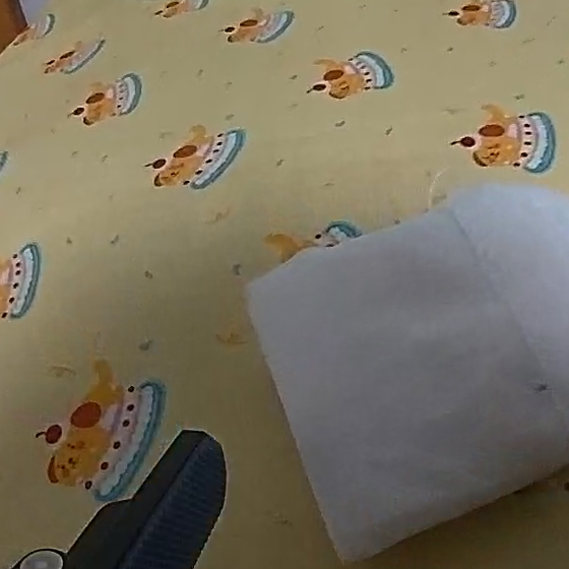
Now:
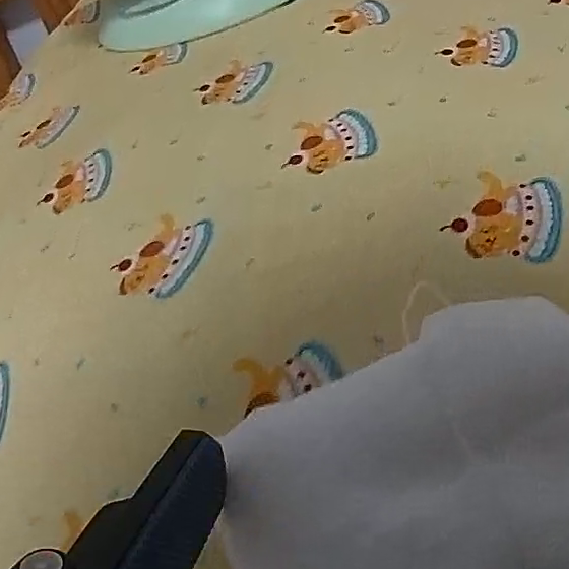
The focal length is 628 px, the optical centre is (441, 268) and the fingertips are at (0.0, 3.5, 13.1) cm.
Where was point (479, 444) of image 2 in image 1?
[497, 278]
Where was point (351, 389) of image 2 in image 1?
[384, 236]
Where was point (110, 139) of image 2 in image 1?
[138, 67]
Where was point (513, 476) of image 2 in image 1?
[527, 305]
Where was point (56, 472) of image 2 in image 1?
[87, 331]
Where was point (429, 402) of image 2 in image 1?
[455, 243]
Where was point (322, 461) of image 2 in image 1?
[357, 286]
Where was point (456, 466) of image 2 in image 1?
[477, 294]
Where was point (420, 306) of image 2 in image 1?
[442, 186]
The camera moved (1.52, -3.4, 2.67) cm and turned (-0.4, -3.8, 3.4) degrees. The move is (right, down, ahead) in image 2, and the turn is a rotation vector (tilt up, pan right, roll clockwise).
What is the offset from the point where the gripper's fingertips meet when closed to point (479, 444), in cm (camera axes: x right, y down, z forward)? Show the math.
Same point in image 1: (497, 278)
Lens distortion: small
Corrected for the turn = (497, 278) rotated by (0.4, 3.8, -3.4) degrees = (540, 269)
Parallax in y = 269 − 444 = -175 px
Pixels from centre = 269 − 268 = 1 px
Depth = (focal length × move down − pixels from centre × move ahead) ÷ parallax = (628 × (-3.4) − 1 × 2.67) ÷ (-175) = (-2135.2 − 2.67) ÷ (-175) = -2137.87 ÷ (-175) = 12.2 cm
Right of the camera = (x − centre x) × depth ÷ focal length = (479 − 441) × 12.2 ÷ 628 = 0.7 cm
Down from the camera = (y − centre y) × depth ÷ focal length = (444 − 268) × 12.2 ÷ 628 = 3.4 cm
Offset = (right, down, depth) − fingertips = (0.7, 3.4, 12.2) − (0.0, 3.5, 13.1) = (0.7, -0.1, -0.9) cm
Between the fingers? yes
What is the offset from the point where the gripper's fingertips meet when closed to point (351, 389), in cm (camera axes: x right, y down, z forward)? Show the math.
Same point in image 1: (384, 236)
Lens distortion: small
Corrected for the turn = (384, 236) rotated by (0.4, 3.8, -3.4) degrees = (424, 234)
Parallax in y = 234 − 389 = -155 px
Pixels from centre = 234 − 268 = -34 px
Depth = (focal length × move down − pixels from centre × move ahead) ÷ parallax = (628 × (-3.4) − (-34) × 2.67) ÷ (-155) = (-2135.2 − (-90.78)) ÷ (-155) = -2044.42 ÷ (-155) = 13.2 cm
Right of the camera = (x − centre x) × depth ÷ focal length = (351 − 441) × 13.2 ÷ 628 = -1.9 cm
Down from the camera = (y − centre y) × depth ÷ focal length = (389 − 268) × 13.2 ÷ 628 = 2.5 cm
Offset = (right, down, depth) − fingertips = (-1.9, 2.5, 13.2) − (0.0, 3.5, 13.1) = (-1.9, -1.0, 0.1) cm
Between the fingers? yes
